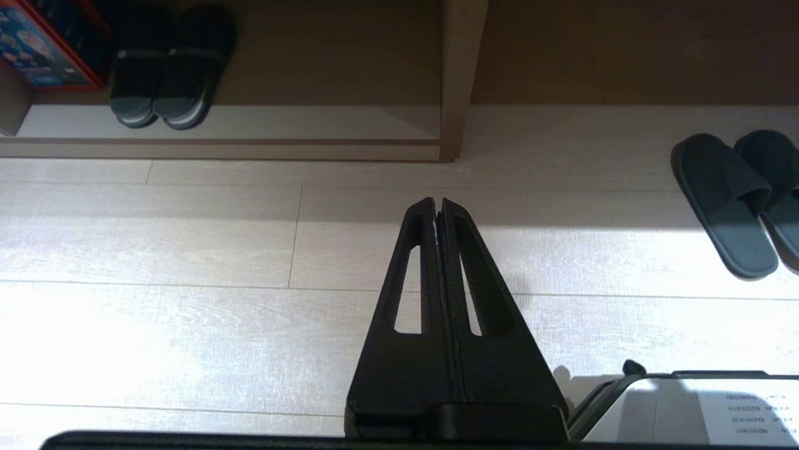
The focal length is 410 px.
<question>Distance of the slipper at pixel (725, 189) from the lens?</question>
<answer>About 68.8 cm.</answer>
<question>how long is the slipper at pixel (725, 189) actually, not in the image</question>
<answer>About 26.7 cm.</answer>
